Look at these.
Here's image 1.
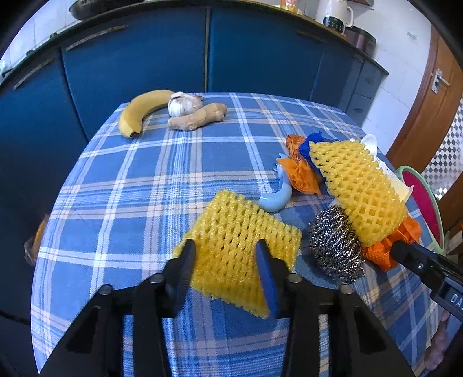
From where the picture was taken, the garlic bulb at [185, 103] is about 234 millimeters away.
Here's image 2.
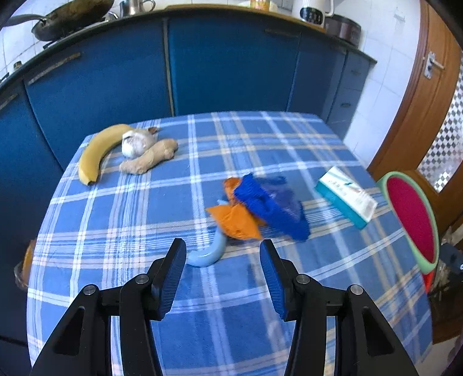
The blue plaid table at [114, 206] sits 202 millimeters from the camera.
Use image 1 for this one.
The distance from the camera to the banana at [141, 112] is 238 millimeters.
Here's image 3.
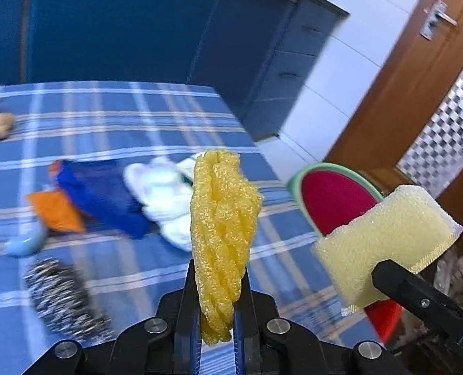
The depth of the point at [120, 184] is 232 millimeters.
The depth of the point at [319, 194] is 520 millimeters.
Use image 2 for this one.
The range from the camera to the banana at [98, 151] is 244 millimeters.
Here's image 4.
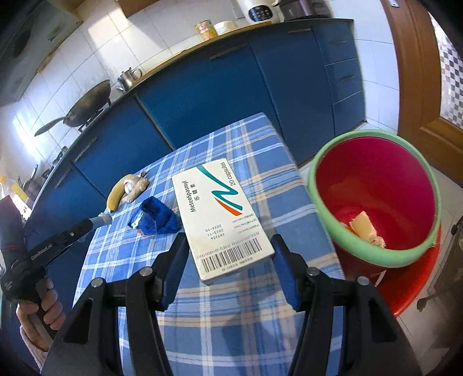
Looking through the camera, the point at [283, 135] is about 813 millimeters away.
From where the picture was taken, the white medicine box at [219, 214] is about 120 millimeters away.
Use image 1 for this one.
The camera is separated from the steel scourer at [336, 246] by 105 millimeters.
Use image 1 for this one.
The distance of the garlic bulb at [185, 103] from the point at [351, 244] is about 265 millimeters.
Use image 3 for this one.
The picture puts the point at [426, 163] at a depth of 1064 millimeters.
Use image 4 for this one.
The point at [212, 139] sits 445 millimeters from the camera.
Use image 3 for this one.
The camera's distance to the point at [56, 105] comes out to 334 millimeters.
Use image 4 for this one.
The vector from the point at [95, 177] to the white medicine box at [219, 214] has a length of 733 millimeters.
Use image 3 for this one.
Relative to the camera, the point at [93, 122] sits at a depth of 335 millimeters.
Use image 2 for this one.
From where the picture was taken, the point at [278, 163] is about 267 millimeters away.
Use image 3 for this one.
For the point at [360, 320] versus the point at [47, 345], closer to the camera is the point at [47, 345].
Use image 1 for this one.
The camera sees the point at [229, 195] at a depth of 140 millimeters.
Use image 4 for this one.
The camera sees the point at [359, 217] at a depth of 371 millimeters.
